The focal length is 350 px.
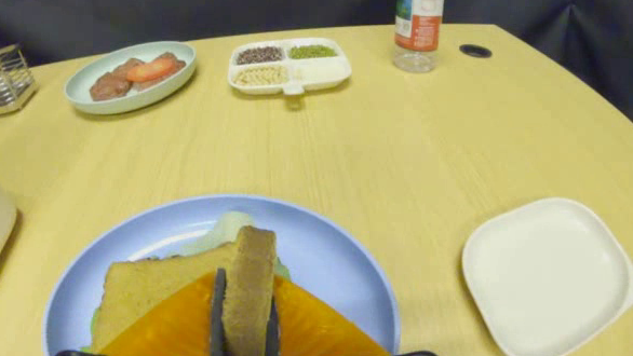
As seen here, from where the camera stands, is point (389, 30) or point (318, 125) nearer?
point (318, 125)

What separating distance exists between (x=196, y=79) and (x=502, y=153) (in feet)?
1.34

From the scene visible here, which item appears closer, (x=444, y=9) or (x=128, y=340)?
(x=128, y=340)

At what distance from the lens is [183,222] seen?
23.8 cm

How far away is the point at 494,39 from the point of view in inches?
22.00

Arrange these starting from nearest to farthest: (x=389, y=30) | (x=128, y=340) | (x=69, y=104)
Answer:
1. (x=128, y=340)
2. (x=69, y=104)
3. (x=389, y=30)

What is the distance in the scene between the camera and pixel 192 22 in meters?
0.63

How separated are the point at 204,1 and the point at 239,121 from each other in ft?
1.44

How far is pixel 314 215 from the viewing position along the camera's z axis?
225 millimetres

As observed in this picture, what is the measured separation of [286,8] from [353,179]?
21.66 inches

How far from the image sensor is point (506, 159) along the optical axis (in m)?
0.31

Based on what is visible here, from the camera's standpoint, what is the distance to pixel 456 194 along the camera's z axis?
28.0 cm

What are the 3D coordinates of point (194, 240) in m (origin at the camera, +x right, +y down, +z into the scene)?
(-0.082, 0.052, 0.230)

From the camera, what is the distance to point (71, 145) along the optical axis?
0.33 meters

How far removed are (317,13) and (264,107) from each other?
0.43m

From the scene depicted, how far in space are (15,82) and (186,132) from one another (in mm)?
342

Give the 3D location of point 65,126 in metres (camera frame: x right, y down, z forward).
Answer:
(-0.318, -0.065, 0.356)

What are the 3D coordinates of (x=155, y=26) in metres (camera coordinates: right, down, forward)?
(-0.338, -0.365, 0.614)

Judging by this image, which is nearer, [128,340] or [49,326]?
[128,340]

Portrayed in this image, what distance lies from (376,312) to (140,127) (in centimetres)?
32.8

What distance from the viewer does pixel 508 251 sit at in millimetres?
223

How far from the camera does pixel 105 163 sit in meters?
0.31

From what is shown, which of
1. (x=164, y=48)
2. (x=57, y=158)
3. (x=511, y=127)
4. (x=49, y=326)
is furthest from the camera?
(x=164, y=48)
